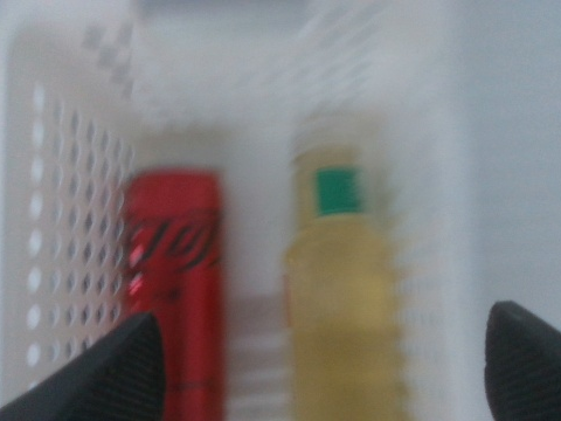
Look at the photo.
Operator: Dragging a cursor across the photo from the left edge to the right edge, which would it pass first, the red can @ 174,281 or the dustbin @ 74,176?
Robot: The dustbin
Operator: Sorting the red can @ 174,281 and the dustbin @ 74,176 by pixel row counted from the top, smallest first, which ends up first in the list: the dustbin @ 74,176 or the red can @ 174,281?
Robot: The dustbin
Operator: Would a gripper moving from the dustbin @ 74,176 to the red can @ 174,281 need to go leftward in the frame?
Robot: No
